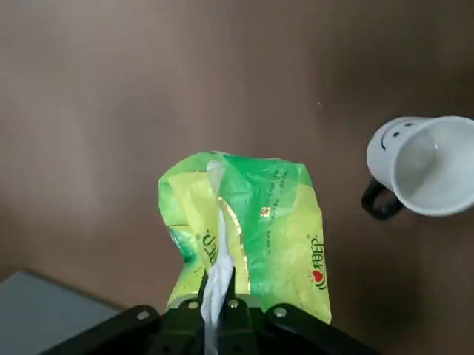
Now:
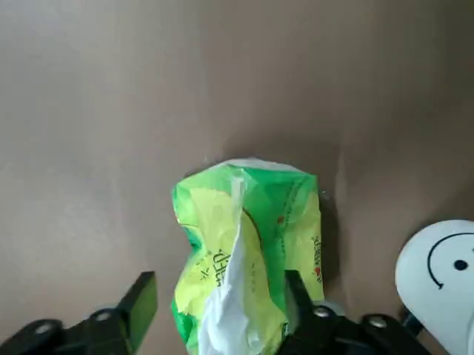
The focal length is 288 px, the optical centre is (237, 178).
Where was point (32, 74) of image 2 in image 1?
[133, 35]
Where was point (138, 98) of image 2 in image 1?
[198, 46]
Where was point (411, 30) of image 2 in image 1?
out of view
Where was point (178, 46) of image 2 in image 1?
[223, 10]
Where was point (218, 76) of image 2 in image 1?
[248, 28]
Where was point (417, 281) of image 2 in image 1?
[374, 151]
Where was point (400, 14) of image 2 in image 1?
out of view
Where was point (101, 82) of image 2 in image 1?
[175, 37]
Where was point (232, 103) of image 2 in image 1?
[258, 46]
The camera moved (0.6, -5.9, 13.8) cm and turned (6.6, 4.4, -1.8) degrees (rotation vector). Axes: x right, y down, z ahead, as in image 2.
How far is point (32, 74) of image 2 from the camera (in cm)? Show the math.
Match in image 1: (133, 35)
Lens distortion: small
With the camera's turn undone = (133, 35) rotated by (-6.6, -4.4, 1.8) degrees = (117, 67)
Shift in x = 117 - 32 = 85 px
Pixels from centre = 117 - 237 = -120 px
Depth = (focal length · move right - pixels from centre · move ahead) / shift = (288 · 0.6 - (-120) · 13.8) / 85 = (172.8 - (-1656)) / 85 = 1828.8 / 85 = 21.5 cm
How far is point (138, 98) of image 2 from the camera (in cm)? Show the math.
Match in image 1: (198, 46)
Lens distortion: small
With the camera's turn undone = (198, 46) rotated by (-6.6, -4.4, 1.8) degrees = (181, 81)
Shift in x = 181 - 138 = 43 px
Pixels from centre = 181 - 237 = -56 px
Depth = (focal length · move right - pixels from centre · move ahead) / shift = (288 · 0.6 - (-56) · 13.8) / 43 = (172.8 - (-772.8)) / 43 = 945.6 / 43 = 22.0 cm
